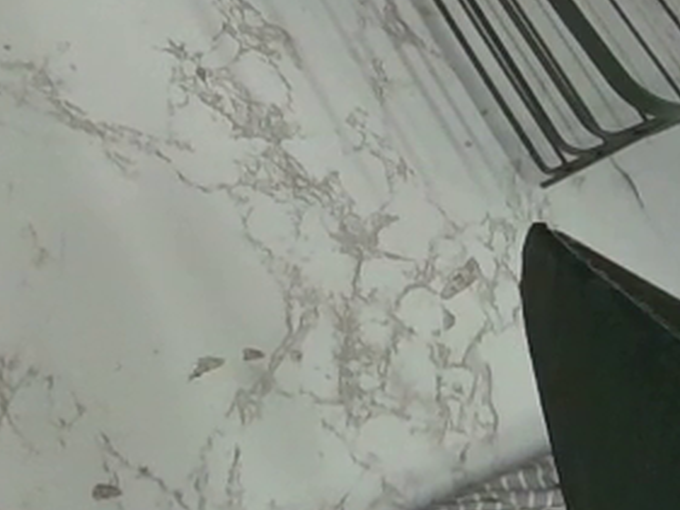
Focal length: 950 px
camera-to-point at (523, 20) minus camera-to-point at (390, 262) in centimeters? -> About 7.4cm.
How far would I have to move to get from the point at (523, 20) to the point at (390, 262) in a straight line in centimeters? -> About 16.8cm.
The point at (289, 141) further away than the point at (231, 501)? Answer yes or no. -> Yes.
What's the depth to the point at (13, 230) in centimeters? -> About 38.5cm.
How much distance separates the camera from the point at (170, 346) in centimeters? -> About 39.0cm.
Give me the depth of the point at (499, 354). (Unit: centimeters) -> About 43.7cm.
